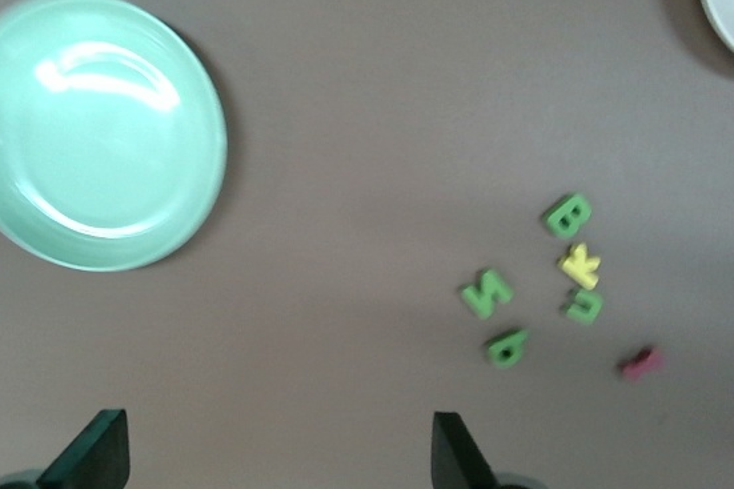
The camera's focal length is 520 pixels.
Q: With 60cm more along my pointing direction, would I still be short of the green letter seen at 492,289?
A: No
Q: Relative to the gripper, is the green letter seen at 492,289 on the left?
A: No
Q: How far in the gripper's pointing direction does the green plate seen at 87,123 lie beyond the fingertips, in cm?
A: 24.1cm
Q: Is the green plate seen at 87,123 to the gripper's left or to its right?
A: Left
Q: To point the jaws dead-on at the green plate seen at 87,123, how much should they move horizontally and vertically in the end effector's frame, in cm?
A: Left by 16.2cm and up by 13.5cm
